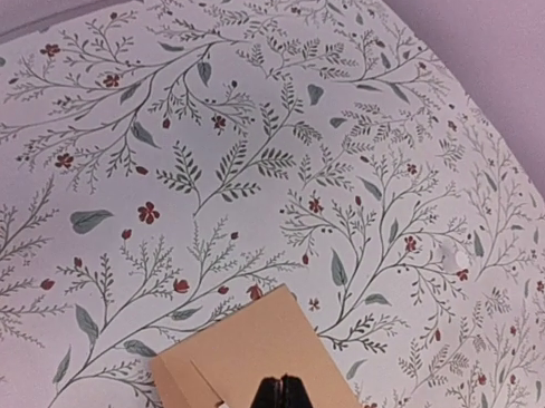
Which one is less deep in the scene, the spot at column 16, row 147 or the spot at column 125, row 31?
the spot at column 16, row 147
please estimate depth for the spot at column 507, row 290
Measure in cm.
38.3 cm
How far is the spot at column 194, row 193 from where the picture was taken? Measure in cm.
29.8 cm
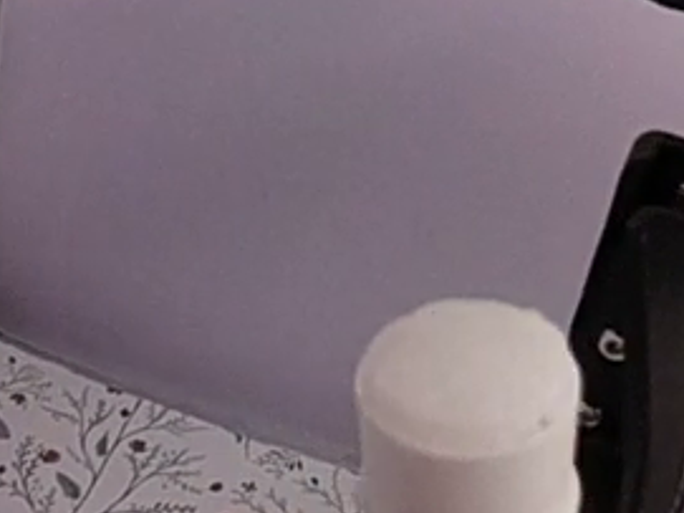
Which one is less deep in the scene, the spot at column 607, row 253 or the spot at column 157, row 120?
the spot at column 607, row 253
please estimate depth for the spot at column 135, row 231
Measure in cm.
74.7 cm
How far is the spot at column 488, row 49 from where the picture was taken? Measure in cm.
61.0 cm
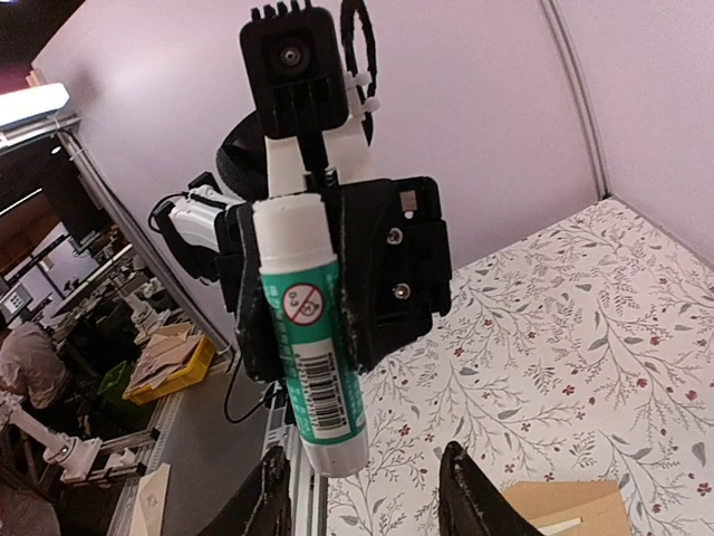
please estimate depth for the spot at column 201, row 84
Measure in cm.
64.8 cm
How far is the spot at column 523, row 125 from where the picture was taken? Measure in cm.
71.2 cm
